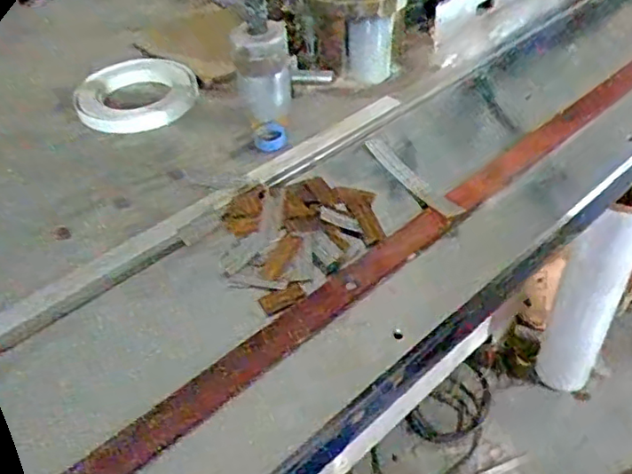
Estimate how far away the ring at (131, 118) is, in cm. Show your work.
Endpoints: (75, 111), (197, 81)
Real size ≈ 13.9 cm
Size in pixels = √((197 − 75)² + (111 − 81)²) = 126 px
Focal length ≈ 620 px
Distance = focal length × real size / size in pixels = 620 × 13.9 / 126 = 68.4 cm
